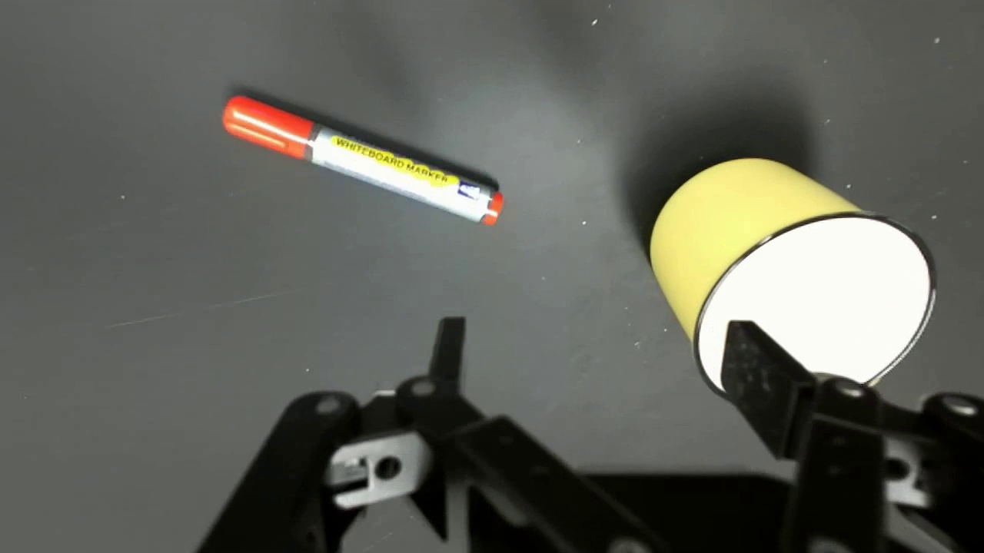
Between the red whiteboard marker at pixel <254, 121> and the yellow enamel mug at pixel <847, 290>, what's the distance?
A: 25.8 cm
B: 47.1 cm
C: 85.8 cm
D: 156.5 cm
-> A: 25.8 cm
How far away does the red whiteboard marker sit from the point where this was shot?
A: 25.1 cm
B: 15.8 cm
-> A: 25.1 cm
